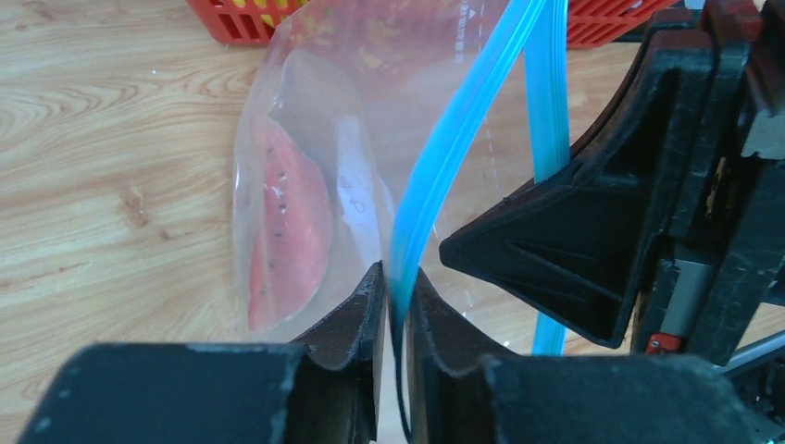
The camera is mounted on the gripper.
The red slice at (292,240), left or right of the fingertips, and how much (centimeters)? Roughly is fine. Left: 9 centimeters.
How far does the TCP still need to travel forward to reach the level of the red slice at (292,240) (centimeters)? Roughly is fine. Around 11 centimeters.
